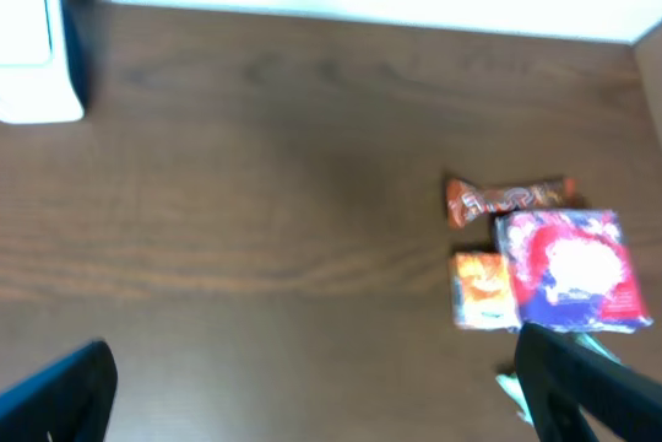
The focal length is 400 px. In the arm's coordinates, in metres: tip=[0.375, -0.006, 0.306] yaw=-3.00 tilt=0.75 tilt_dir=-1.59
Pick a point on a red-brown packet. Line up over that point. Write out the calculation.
Red-brown packet: at (472, 201)
Going straight down, the gripper lands at: (257, 352)
Error right in the picture ≈ 0.222 m
Error up in the picture ≈ 0.153 m
Picture right, in the arm's axes = (cos(yaw), sin(yaw)) = (cos(-3.00), sin(-3.00)) = (-0.990, -0.141)
Picture up, in the arm's axes = (-sin(yaw), cos(yaw)) = (0.141, -0.990)
Move = error right × picture right + error up × picture up = 0.222 × (-0.990, -0.141) + 0.153 × (0.141, -0.990) = (-0.198, -0.183) m
Goal = tip + move = (0.375, -0.006) + (-0.198, -0.183) = (0.177, -0.189) m
Length of the move = √((-0.198)² + (-0.183)²) = 0.270 m
Lined up before the move (within 0.02 m)? 0.270 ≥ 0.02, so no
